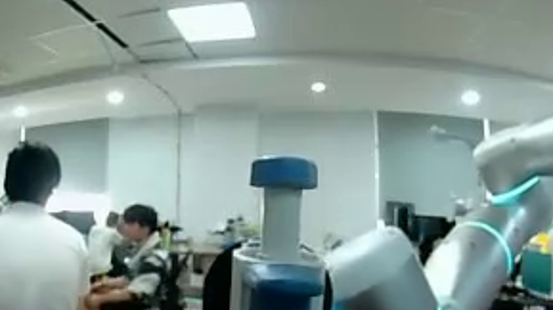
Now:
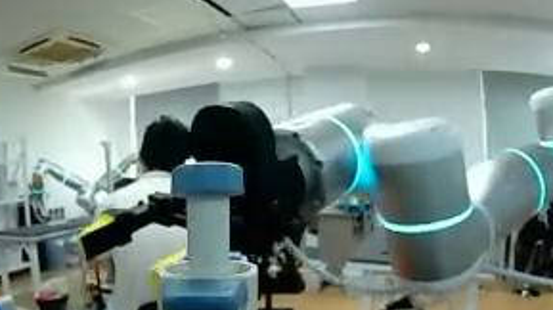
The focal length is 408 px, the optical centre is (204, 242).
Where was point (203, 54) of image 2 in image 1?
[95, 87]
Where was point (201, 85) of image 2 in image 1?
[91, 119]
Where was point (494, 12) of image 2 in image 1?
[395, 52]
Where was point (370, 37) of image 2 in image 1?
[265, 75]
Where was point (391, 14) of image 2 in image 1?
[288, 52]
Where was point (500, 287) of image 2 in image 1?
out of view
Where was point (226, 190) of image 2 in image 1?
moved
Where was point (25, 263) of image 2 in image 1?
out of view
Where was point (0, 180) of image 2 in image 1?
out of view
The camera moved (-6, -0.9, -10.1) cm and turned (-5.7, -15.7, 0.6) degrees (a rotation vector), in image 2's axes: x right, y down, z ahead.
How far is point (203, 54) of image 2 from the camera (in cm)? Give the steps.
Match in image 1: (95, 87)
Lens distortion: too large to triangulate
Depth by eye: about 423.0 cm
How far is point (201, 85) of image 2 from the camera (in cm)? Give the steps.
Match in image 1: (91, 119)
Lens distortion: too large to triangulate
Depth by eye: about 581.3 cm
